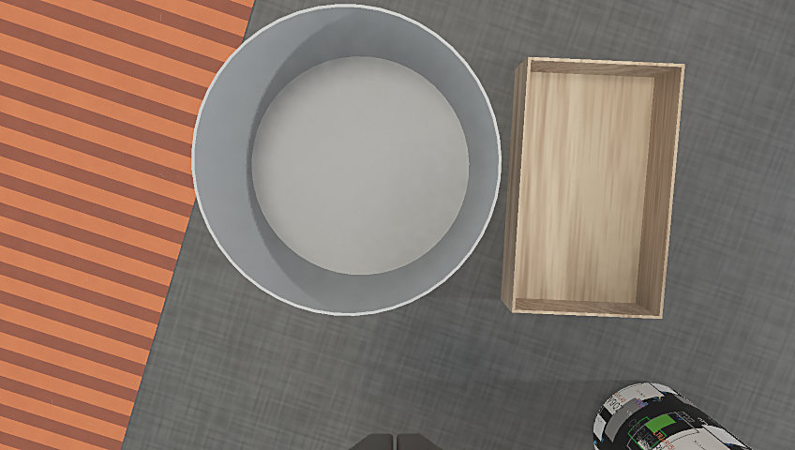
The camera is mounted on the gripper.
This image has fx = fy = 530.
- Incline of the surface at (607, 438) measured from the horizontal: 90°
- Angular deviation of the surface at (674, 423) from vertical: 0°
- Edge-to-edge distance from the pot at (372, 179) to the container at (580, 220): 2.7 centimeters
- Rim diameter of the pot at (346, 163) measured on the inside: 14.8 centimeters
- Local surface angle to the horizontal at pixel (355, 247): 0°
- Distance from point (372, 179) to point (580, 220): 14.6 centimeters
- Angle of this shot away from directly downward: 5°
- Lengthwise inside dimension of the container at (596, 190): 15.4 centimeters
